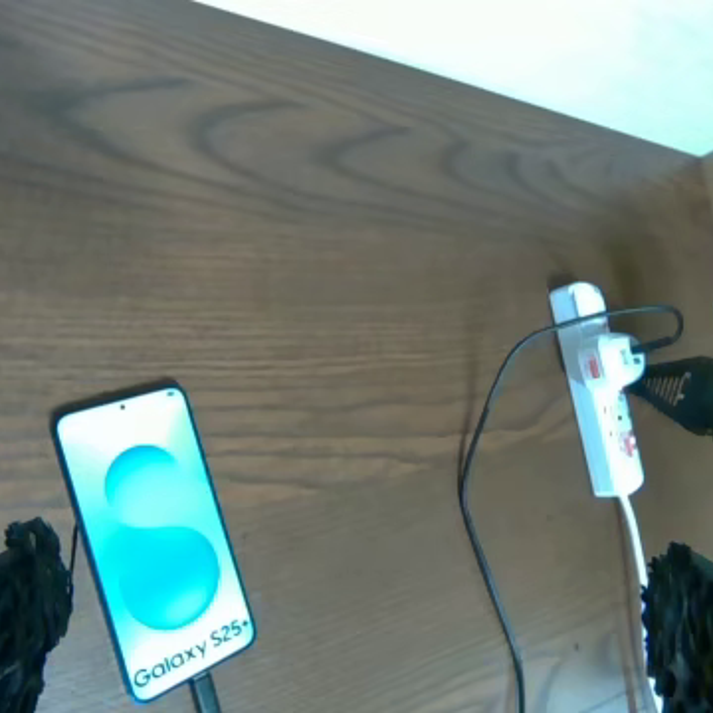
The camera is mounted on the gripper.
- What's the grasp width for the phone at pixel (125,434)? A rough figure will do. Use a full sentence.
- Side to side, the width of the phone at pixel (125,434) is about 7 cm.
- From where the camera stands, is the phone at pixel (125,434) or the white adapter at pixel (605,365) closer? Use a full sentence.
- Between the phone at pixel (125,434) and the white adapter at pixel (605,365), the one more in the foreground is the phone.
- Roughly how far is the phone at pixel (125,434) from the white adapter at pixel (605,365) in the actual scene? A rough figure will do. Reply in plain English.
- Straight-line distance, the phone at pixel (125,434) to the white adapter at pixel (605,365): 41 cm.
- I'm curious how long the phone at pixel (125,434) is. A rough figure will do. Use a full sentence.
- The actual length of the phone at pixel (125,434) is close to 16 cm.
